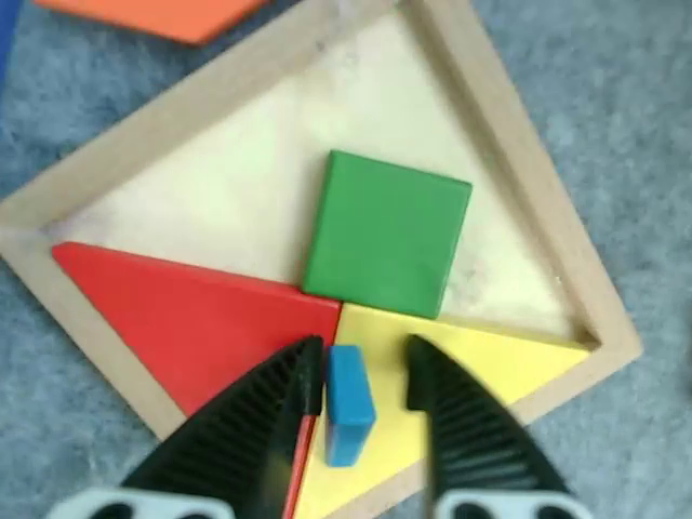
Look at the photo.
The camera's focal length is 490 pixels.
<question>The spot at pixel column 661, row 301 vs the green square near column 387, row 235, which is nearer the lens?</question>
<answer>the green square near column 387, row 235</answer>
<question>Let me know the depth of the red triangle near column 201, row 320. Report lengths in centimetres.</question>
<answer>12.0 centimetres</answer>
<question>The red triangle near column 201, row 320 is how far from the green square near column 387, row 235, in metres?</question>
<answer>0.050 metres</answer>
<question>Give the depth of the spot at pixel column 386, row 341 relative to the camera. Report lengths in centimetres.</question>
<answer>12.5 centimetres</answer>
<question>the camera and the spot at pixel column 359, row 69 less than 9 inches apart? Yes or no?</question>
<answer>yes</answer>
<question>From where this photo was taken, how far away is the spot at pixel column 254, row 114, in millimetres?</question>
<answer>117 millimetres</answer>
